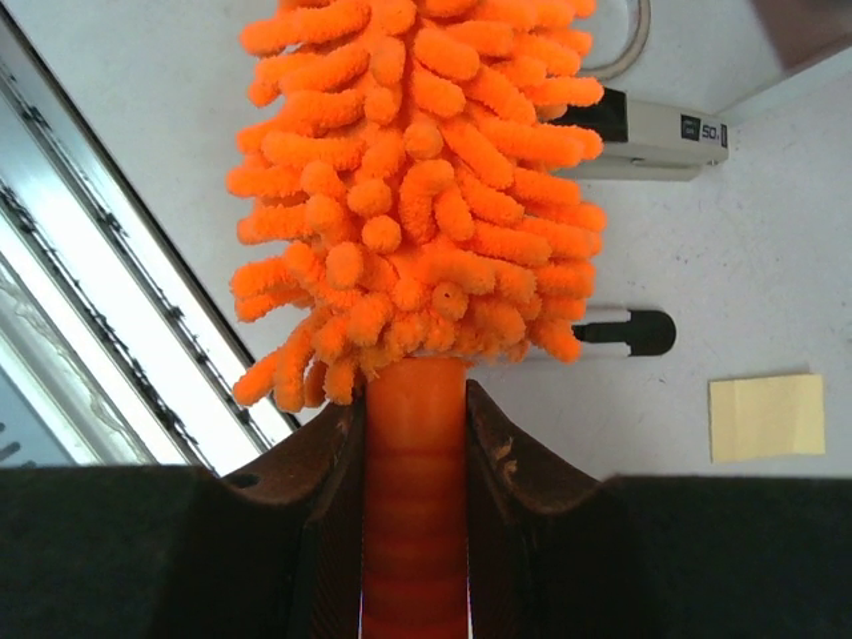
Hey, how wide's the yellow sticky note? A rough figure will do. about 5 centimeters
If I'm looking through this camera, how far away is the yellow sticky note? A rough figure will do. about 33 centimeters
